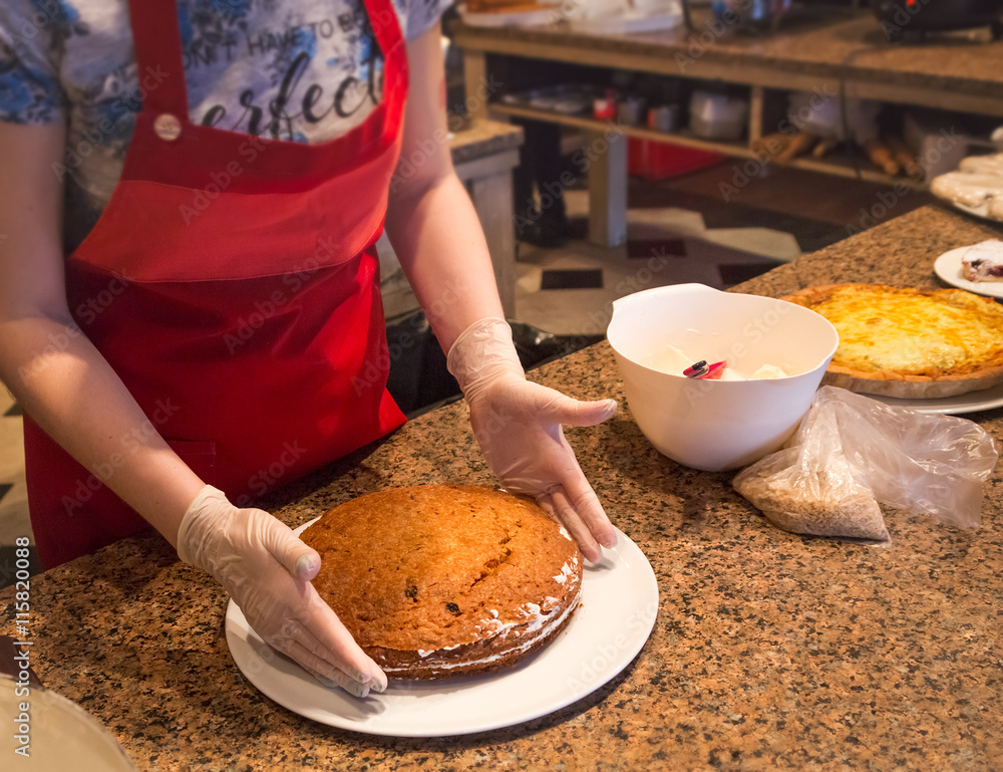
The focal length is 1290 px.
Side to side, the width of the white ceramic plate near column 478, row 695 is about 28.5 centimeters.
Measured from the camera, the farther of the white mixing bowl and the browned cake crust near column 446, row 577 is the white mixing bowl.
In this image, the depth of the white latex glove near column 529, row 431 is roughly 113.2 centimeters.
Taking depth into account, the white latex glove near column 529, row 431 and the white ceramic plate near column 478, row 695 are 26.3 centimeters apart.
Side to side, the width of the white mixing bowl is about 18.9 centimeters.
